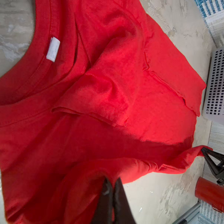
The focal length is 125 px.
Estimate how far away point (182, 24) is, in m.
0.366
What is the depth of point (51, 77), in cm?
15.6
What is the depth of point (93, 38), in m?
0.189
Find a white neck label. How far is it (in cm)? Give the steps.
Position in the image: (53, 49)
Edges: (50, 60), (56, 38)
Apparent span = √((56 − 50)² + (60 − 38)²) = 23 px
Real span ≈ 2.6 cm
Depth = focal length × real span ÷ apparent span = 125 × 2.6 ÷ 23 = 14.1 cm
